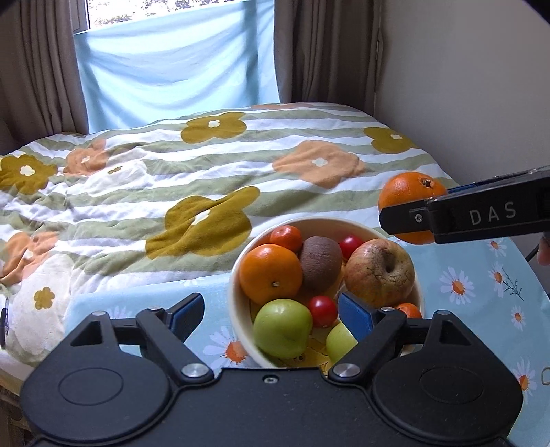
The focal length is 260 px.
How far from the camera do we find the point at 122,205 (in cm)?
67.7

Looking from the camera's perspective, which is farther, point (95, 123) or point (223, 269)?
point (95, 123)

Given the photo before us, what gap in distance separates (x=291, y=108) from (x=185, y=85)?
635mm

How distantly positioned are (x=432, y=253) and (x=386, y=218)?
239 millimetres

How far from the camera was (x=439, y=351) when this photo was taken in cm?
6.2

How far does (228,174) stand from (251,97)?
87.6 cm

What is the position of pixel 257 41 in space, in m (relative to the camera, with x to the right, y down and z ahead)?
(-0.071, -1.085, 1.103)

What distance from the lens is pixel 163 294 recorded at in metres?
0.278

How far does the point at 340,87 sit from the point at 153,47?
1064 mm

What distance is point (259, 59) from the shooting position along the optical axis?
1192 mm

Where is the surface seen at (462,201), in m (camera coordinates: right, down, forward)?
(0.082, -0.016, 0.086)

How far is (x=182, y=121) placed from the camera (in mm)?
1002

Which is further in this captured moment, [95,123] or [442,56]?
[95,123]

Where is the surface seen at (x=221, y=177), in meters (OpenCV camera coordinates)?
(-0.145, -0.182, 0.738)

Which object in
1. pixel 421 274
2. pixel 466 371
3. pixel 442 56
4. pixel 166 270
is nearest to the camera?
pixel 466 371

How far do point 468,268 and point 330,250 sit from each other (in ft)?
0.749

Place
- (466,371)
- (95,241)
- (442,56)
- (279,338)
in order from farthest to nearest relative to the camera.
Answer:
(442,56), (95,241), (279,338), (466,371)

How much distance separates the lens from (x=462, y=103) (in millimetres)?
682

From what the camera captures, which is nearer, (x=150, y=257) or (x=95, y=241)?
(x=150, y=257)

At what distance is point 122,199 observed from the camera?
691mm

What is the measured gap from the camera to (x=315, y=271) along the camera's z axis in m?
0.256

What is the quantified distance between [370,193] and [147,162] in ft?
2.415

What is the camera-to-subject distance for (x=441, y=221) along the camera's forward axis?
0.310ft
